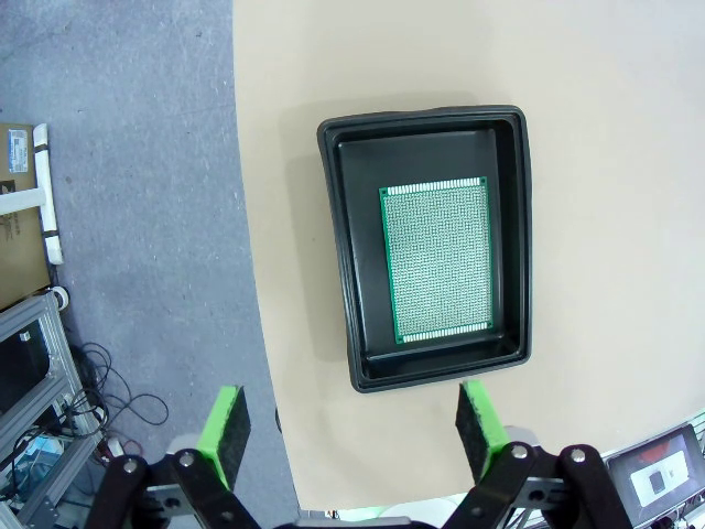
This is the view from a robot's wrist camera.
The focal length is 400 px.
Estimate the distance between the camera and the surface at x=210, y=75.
Roughly 1027 millimetres.
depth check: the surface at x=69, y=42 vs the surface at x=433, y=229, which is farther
The surface at x=69, y=42.
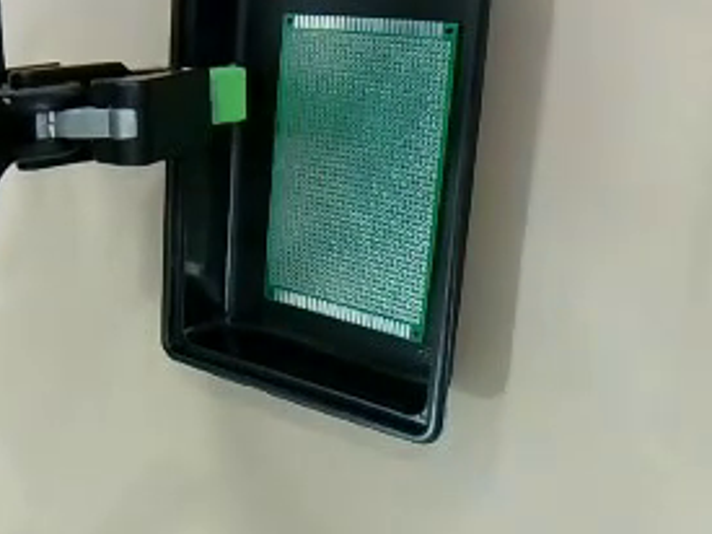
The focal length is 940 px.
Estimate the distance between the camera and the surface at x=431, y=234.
Roughly 344 millimetres.
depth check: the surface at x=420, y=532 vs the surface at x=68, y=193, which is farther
The surface at x=68, y=193.
